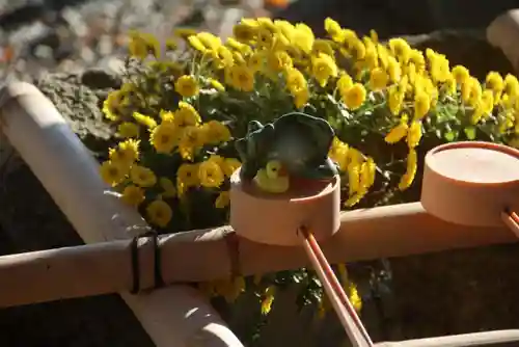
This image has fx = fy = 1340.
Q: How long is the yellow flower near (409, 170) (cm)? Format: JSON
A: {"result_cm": 3.5}
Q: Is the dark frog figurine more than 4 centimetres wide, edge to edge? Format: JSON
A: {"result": true}
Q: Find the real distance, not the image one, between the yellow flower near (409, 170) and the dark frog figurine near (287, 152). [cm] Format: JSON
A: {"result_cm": 16.1}
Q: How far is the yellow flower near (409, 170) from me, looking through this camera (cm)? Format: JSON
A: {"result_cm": 117.3}
